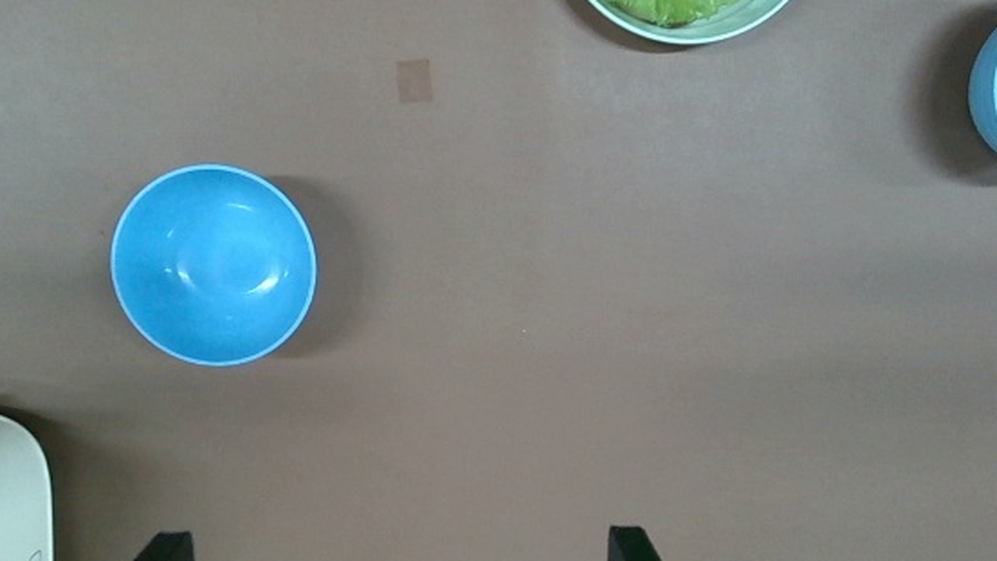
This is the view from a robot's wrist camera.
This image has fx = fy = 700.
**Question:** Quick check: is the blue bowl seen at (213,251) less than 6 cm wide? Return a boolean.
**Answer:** false

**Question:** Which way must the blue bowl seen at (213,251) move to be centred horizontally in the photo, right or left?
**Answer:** right

